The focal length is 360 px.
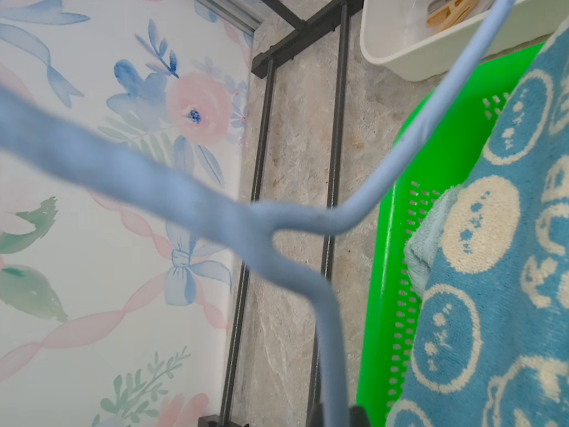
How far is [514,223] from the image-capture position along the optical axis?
6.06 inches

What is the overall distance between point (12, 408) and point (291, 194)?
0.40 meters

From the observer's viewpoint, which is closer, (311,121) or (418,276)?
(418,276)

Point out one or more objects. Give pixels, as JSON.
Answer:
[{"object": "light blue wire hanger", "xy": [309, 220]}]

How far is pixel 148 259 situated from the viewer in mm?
605

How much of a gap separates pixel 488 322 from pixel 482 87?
154 mm

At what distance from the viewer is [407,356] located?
252 millimetres

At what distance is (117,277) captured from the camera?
1.889ft

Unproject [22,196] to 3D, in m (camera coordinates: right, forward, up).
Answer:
(-0.329, 0.540, 0.021)

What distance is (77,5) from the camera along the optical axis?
0.64m

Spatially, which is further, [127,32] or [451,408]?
[127,32]

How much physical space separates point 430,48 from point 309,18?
31.2cm

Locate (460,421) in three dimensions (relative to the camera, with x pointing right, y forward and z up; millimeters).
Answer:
(81, 154, -89)

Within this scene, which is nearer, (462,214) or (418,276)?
(462,214)

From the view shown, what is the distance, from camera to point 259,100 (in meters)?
0.72

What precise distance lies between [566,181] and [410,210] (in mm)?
150

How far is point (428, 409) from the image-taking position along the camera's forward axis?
0.567 feet

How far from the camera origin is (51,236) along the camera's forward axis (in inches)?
21.51
